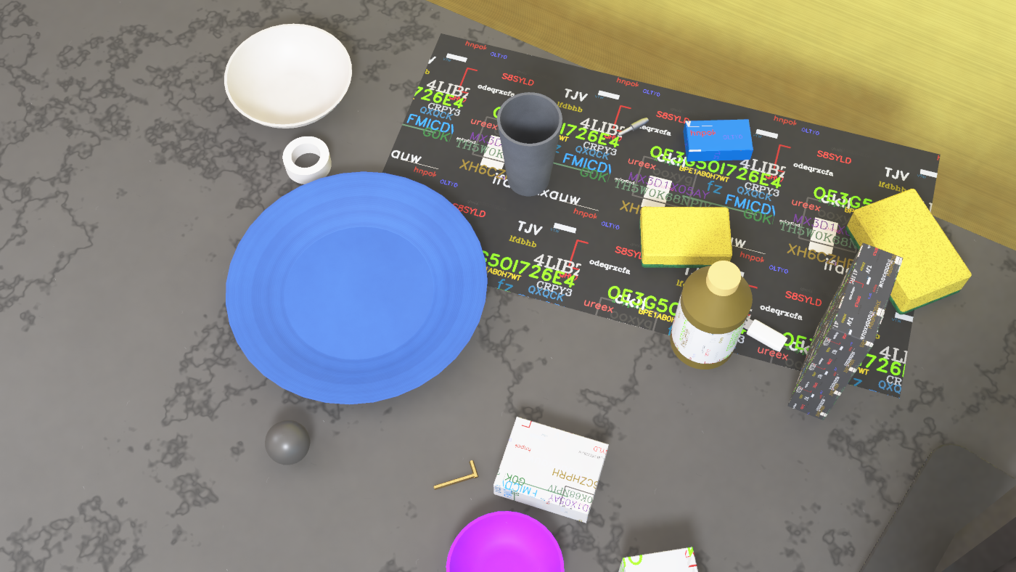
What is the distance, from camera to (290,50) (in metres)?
1.346

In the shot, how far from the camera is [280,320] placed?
1198 millimetres

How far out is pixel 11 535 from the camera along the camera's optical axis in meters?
1.105

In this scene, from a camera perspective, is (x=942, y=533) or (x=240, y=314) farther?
(x=240, y=314)

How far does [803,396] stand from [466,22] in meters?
0.592

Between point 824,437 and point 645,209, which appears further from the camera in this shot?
point 645,209

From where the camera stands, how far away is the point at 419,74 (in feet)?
4.424

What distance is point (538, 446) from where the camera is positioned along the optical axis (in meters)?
1.110

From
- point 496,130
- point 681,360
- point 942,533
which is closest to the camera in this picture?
point 942,533

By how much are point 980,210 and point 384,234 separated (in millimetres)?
994

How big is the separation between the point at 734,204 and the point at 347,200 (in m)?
0.417

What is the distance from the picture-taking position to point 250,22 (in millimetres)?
1384

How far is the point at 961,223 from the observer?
1.814 meters

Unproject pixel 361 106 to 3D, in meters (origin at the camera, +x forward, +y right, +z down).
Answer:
(1.328, -0.166, -0.204)

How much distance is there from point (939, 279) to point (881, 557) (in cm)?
29.0

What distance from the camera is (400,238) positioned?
1244mm

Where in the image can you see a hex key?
(460, 479)

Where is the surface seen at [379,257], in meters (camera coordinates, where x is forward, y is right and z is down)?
(1.234, -0.135, -0.030)

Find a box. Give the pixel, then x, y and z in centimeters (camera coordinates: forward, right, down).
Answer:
(845, 331), at (99.6, 28.8, 3.9)
